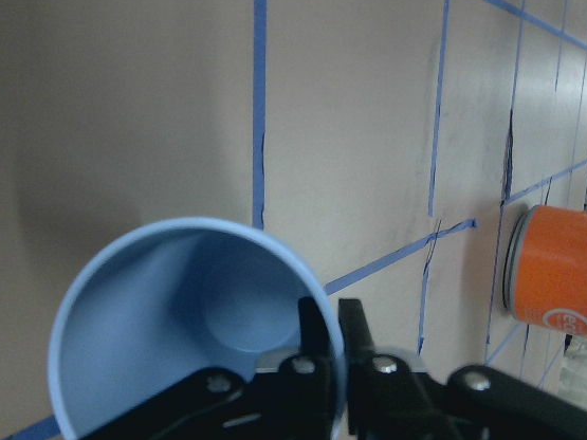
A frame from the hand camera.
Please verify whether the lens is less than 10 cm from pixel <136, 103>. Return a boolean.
false
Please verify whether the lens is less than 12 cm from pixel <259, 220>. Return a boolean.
false
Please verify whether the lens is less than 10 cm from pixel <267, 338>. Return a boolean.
false
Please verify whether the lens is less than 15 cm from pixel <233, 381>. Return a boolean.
true
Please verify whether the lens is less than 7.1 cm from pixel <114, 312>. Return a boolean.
false
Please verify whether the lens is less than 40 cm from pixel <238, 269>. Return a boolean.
true
